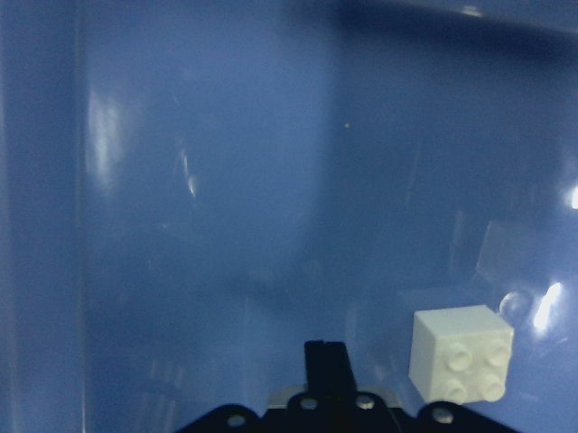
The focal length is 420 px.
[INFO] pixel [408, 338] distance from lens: 7 in
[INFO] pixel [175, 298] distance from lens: 6 in
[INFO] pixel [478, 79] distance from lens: 6 in
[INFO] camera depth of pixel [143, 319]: 6 in
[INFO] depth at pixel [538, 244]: 7 in
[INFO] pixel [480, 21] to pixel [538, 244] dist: 4 in
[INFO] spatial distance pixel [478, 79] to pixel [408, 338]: 4 in
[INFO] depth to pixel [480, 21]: 6 in
